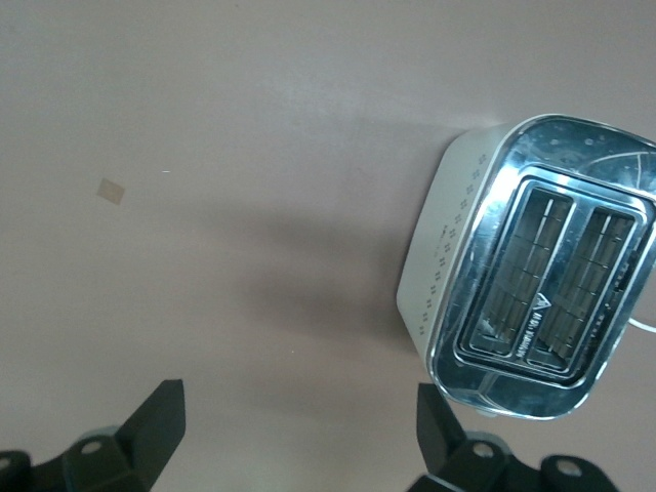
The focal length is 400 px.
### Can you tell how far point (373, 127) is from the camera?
465 mm

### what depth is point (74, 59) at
447 mm

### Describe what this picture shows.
A toaster with a shiny metal top and a pale patterned side sits on a plain light surface, seen from above, with two dark gripper fingers at the bottom edge and a small tan square off to the left.

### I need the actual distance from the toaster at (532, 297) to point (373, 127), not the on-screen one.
258 mm

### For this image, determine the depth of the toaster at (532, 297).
320 mm

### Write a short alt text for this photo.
A two-slot toaster on a plain surface, viewed from above a robot gripper.

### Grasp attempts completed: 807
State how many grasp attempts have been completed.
807 grasp attempts

